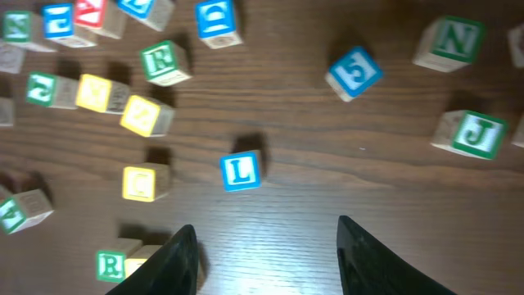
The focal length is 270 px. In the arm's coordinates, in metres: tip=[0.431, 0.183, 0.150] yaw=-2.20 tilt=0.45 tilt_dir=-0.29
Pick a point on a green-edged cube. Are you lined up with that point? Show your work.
Green-edged cube: pixel (164, 57)
Where the gripper would land: (287, 183)
Error right in the image ~ -0.105 m
Error up in the image ~ 0.110 m
Image right, in the arm's axes = (cos(yaw), sin(yaw)) = (cos(-2.20), sin(-2.20)) = (-0.589, -0.808)
Image up, in the arm's axes = (-sin(yaw), cos(yaw)) = (0.808, -0.589)
Move = error right * image right + error up * image up = -0.105 * (-0.589, -0.808) + 0.110 * (0.808, -0.589) = (0.151, 0.020) m
New position = tip + move = (0.431, 0.183) + (0.151, 0.020) = (0.582, 0.203) m
Length of the move = sqrt(0.151**2 + 0.020**2) = 0.152 m
Lined up (within 0.02 m)? 0.152 >= 0.02, so no
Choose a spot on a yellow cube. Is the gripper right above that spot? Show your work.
Yellow cube: pixel (148, 115)
Where the gripper would land: (287, 183)
Error right in the image ~ -0.121 m
Error up in the image ~ 0.061 m
Image right, in the arm's axes = (cos(yaw), sin(yaw)) = (cos(-2.20), sin(-2.20)) = (-0.589, -0.808)
Image up, in the arm's axes = (-sin(yaw), cos(yaw)) = (0.808, -0.589)
Move = error right * image right + error up * image up = -0.121 * (-0.589, -0.808) + 0.061 * (0.808, -0.589) = (0.121, 0.062) m
New position = tip + move = (0.431, 0.183) + (0.121, 0.062) = (0.552, 0.245) m
Length of the move = sqrt(0.121**2 + 0.062**2) = 0.136 m
Lined up (within 0.02 m)? 0.136 >= 0.02, so no
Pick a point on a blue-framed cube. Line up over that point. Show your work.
Blue-framed cube: pixel (355, 73)
Where the gripper would land: (287, 183)
Error right in the image ~ 0.055 m
Error up in the image ~ 0.092 m
Image right, in the arm's axes = (cos(yaw), sin(yaw)) = (cos(-2.20), sin(-2.20)) = (-0.589, -0.808)
Image up, in the arm's axes = (-sin(yaw), cos(yaw)) = (0.808, -0.589)
Move = error right * image right + error up * image up = 0.055 * (-0.589, -0.808) + 0.092 * (0.808, -0.589) = (0.042, -0.099) m
New position = tip + move = (0.431, 0.183) + (0.042, -0.099) = (0.473, 0.084) m
Length of the move = sqrt(0.042**2 + (-0.099)**2) = 0.108 m
Lined up to begin with (within 0.02 m)? 0.108 >= 0.02, so no
